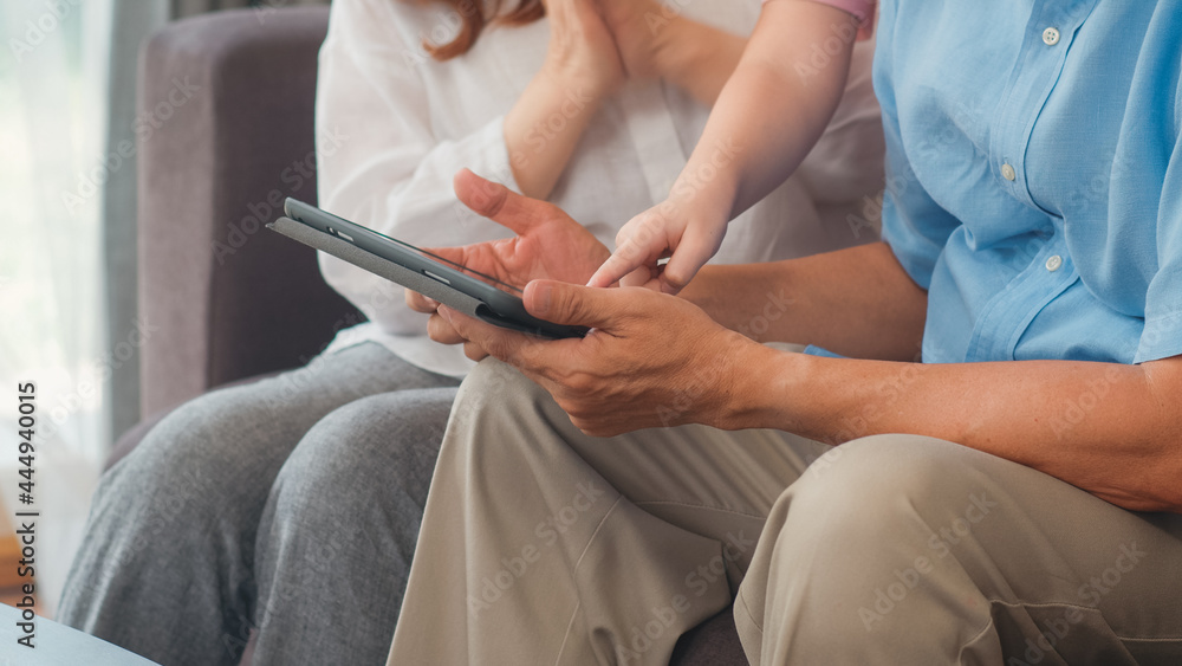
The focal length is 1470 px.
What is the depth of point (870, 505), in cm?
81.8
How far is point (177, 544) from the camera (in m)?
1.148
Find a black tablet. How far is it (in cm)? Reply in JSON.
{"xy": [416, 270], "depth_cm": 90.2}
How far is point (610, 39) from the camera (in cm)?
124.8
